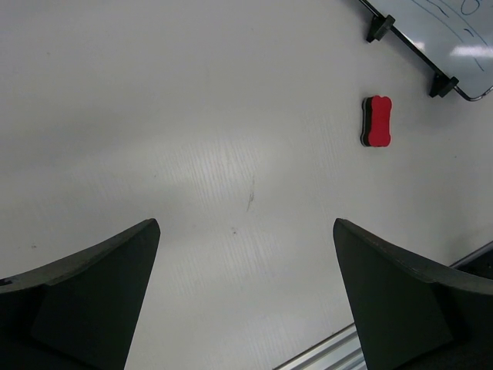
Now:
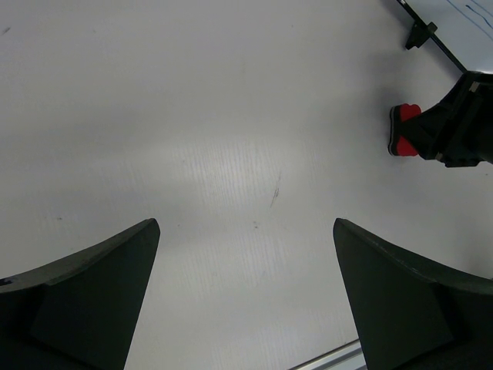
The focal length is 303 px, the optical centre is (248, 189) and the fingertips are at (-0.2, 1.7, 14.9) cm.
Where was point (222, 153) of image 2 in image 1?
[193, 162]
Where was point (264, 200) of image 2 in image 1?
[240, 205]
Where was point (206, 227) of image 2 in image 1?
[184, 236]
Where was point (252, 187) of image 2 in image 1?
[227, 193]
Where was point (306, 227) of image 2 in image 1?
[284, 228]
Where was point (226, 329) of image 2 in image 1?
[214, 333]
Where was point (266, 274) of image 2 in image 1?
[249, 278]
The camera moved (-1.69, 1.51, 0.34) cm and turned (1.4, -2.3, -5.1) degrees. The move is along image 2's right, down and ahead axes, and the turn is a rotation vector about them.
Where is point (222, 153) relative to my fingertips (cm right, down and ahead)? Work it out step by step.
Match in image 1: (193, 162)
Lens distortion: small
Without the rotation = (193, 162) rotated by (-1.4, 2.3, 5.1) degrees = (208, 165)
Shift in x = 208 - 222 = -14 px
Pixels from centre = 208 - 248 = -40 px
Depth = (focal length * move right - pixels from centre * move ahead) / shift = (303 * (-1.69) - (-40) * 0.34) / (-14) = (-512.07 - (-13.6)) / (-14) = -498.47 / (-14) = 35.6 cm
Right of the camera = (x - centre x) * depth / focal length = (222 - 248) * 35.6 / 303 = -3.1 cm
Down from the camera = (y - centre y) * depth / focal length = (153 - 189) * 35.6 / 303 = -4.2 cm
Offset = (right, down, depth) - fingertips = (-3.1, -4.2, 35.6) - (-0.2, 1.7, 14.9) = (-2.9, -5.9, 20.7) cm
Between the fingers? no
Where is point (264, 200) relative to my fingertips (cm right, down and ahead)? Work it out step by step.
Match in image 1: (240, 205)
Lens distortion: small
Without the rotation = (240, 205) rotated by (-1.4, 2.3, 5.1) degrees = (250, 212)
Shift in x = 250 - 264 = -14 px
Pixels from centre = 250 - 248 = 2 px
Depth = (focal length * move right - pixels from centre * move ahead) / shift = (303 * (-1.69) - 2 * 0.34) / (-14) = (-512.07 - 0.68) / (-14) = -512.75 / (-14) = 36.6 cm
Right of the camera = (x - centre x) * depth / focal length = (264 - 248) * 36.6 / 303 = 1.9 cm
Down from the camera = (y - centre y) * depth / focal length = (200 - 189) * 36.6 / 303 = 1.3 cm
Offset = (right, down, depth) - fingertips = (1.9, 1.3, 36.6) - (-0.2, 1.7, 14.9) = (2.1, -0.4, 21.7) cm
Between the fingers? no
